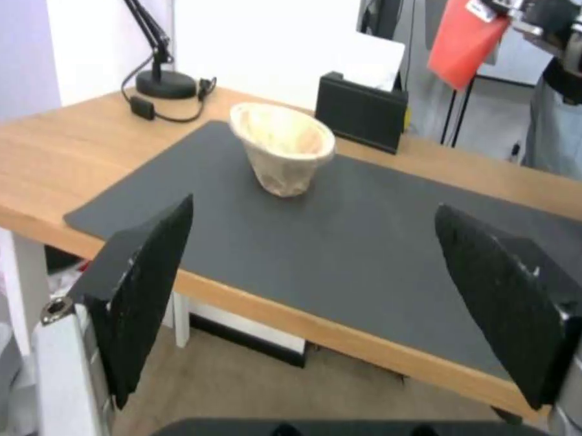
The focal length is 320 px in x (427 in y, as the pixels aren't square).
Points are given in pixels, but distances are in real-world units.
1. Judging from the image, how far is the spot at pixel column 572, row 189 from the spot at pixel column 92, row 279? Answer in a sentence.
The spot at pixel column 92, row 279 lies at a distance from the spot at pixel column 572, row 189 of about 97.6 cm.
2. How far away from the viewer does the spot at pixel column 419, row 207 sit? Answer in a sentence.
The camera sees the spot at pixel column 419, row 207 at a depth of 52.1 cm.
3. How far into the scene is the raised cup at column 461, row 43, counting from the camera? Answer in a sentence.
The range from the camera to the raised cup at column 461, row 43 is 44.2 cm.
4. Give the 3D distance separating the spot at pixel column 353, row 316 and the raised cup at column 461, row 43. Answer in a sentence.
The Euclidean distance from the spot at pixel column 353, row 316 to the raised cup at column 461, row 43 measures 34.2 cm.
